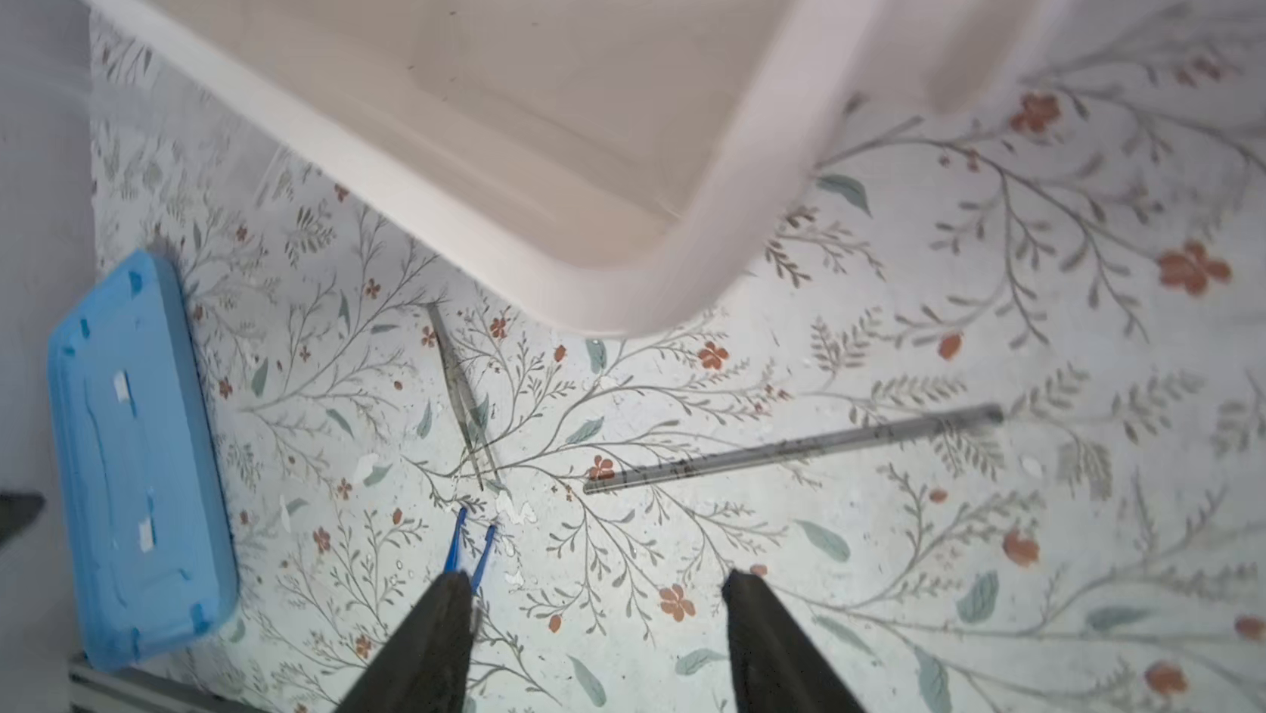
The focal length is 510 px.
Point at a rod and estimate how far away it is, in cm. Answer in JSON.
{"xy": [949, 421], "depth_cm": 21.7}
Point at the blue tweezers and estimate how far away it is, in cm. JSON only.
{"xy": [455, 547], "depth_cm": 32.6}
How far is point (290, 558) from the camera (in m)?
0.399
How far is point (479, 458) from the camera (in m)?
0.323
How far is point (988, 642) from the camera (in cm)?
21.0
